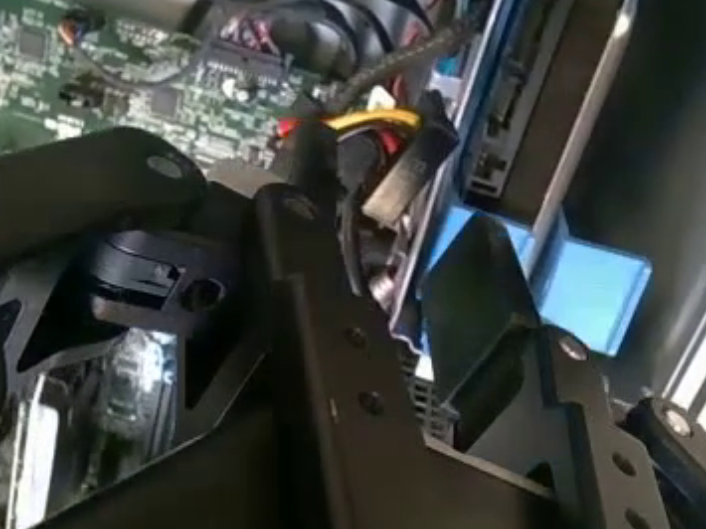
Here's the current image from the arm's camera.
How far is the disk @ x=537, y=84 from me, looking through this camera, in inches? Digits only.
7
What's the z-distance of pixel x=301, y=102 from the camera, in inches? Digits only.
12
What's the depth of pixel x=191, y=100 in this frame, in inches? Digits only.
13
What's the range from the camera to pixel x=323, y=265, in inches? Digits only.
4
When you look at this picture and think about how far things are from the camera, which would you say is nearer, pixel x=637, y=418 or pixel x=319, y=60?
pixel x=637, y=418
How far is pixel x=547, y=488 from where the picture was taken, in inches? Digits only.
4
